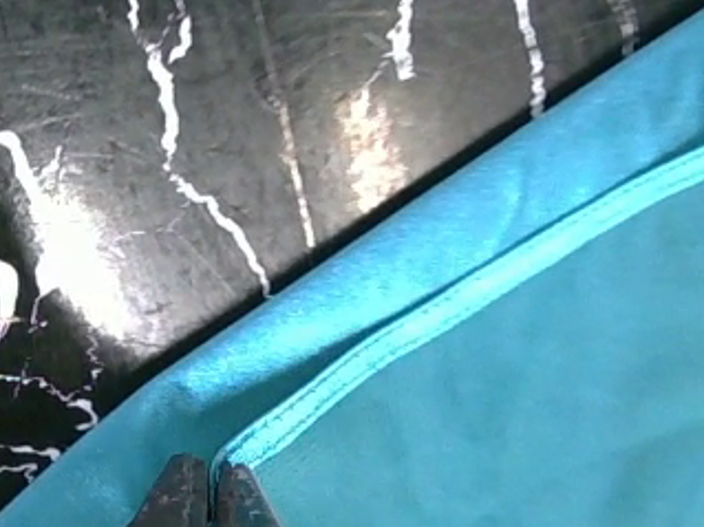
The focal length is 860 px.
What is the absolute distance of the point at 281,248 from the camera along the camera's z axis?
0.562 feet

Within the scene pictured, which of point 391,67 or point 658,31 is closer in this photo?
point 391,67

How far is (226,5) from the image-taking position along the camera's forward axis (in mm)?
160

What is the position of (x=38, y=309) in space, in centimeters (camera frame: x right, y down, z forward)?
(-5.7, 0.8, 15.1)

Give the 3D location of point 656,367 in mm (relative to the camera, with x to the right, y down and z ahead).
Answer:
(67, 24, 201)

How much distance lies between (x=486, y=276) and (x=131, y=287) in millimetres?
68

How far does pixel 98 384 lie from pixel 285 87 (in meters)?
0.067

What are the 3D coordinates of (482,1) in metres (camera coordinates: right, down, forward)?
(0.025, -0.052, 0.184)

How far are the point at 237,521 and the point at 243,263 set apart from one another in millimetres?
70

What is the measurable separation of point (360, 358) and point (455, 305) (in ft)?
0.073

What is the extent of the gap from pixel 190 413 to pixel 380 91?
7.4cm

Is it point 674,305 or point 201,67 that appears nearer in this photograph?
point 201,67

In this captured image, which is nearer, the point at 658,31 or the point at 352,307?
the point at 352,307

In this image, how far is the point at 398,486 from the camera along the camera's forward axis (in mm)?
172

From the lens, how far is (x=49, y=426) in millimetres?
154

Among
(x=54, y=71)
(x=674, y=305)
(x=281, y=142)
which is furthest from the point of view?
(x=674, y=305)

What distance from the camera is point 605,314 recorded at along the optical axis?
7.56 inches

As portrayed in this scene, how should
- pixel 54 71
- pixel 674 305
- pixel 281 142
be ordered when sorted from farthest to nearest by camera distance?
pixel 674 305 > pixel 281 142 > pixel 54 71

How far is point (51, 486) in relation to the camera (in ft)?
0.483

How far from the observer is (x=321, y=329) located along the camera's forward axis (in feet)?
0.518

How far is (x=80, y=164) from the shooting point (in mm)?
151

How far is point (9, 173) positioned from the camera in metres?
0.145

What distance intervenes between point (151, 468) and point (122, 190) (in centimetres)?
5.1
